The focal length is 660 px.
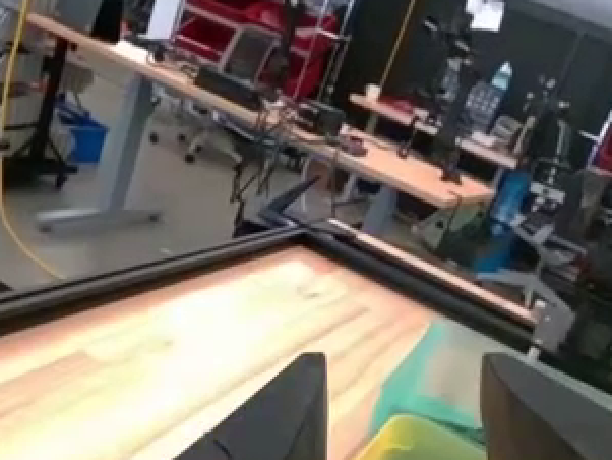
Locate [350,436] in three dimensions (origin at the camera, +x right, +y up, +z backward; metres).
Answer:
(0.032, -0.146, -0.456)

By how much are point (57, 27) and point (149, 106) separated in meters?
0.481

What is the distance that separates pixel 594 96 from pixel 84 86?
3171mm

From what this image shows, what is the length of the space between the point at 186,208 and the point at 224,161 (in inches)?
45.93

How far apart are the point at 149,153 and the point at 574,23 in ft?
9.705

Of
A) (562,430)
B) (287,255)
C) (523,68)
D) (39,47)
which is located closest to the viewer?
(562,430)

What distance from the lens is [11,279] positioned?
233.6 cm

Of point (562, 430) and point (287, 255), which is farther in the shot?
point (287, 255)

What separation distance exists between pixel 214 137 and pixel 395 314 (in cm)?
423.3

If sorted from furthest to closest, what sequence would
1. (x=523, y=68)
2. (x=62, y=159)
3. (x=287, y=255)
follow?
(x=523, y=68) > (x=62, y=159) > (x=287, y=255)

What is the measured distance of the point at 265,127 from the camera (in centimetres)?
224.4

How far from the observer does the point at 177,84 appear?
238.1 cm

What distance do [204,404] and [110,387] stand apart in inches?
2.39

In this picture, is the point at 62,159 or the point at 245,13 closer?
the point at 62,159

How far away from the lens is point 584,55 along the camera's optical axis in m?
4.332

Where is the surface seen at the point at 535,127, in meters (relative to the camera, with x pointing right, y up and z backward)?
(1.566, 0.697, -4.437)

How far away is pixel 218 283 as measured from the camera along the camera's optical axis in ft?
2.088

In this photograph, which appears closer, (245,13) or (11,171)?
(11,171)

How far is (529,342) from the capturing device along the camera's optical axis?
0.728 m

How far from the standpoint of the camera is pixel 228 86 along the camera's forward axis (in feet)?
7.787

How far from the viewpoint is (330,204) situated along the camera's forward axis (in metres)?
2.660

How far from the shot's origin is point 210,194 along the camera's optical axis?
13.647 ft

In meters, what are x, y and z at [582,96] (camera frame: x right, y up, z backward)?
(1.850, 0.889, -4.344)
